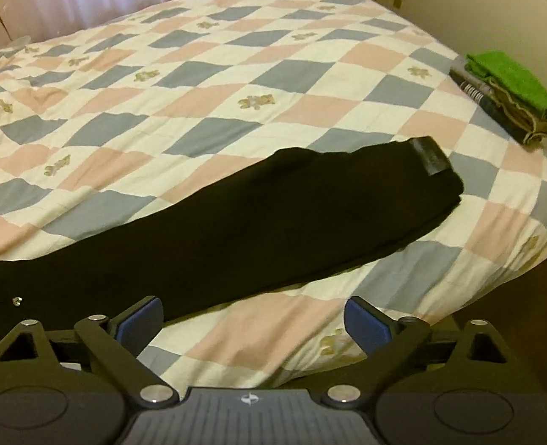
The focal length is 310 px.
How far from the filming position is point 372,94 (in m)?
0.690

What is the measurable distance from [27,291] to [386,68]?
938 mm

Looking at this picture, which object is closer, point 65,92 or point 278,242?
point 278,242

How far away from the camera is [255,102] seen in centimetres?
66.9

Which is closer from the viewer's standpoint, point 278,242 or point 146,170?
point 278,242

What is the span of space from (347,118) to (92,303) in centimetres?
59.9

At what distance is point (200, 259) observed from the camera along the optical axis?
0.444m

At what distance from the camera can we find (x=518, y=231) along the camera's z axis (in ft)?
1.651

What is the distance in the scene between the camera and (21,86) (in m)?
0.671

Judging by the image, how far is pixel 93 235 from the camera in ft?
1.506

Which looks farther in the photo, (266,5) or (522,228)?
(266,5)

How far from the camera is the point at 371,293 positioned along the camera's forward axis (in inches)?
16.96

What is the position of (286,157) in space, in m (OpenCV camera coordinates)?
(0.021, -0.105, 0.503)

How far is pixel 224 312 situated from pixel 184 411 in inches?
14.72

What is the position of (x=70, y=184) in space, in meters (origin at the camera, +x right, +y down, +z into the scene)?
(-0.409, -0.081, 0.543)

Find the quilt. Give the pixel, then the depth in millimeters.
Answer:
(211, 81), 725 millimeters

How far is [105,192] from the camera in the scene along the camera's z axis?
0.526m

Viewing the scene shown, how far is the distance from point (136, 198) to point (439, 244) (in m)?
0.522
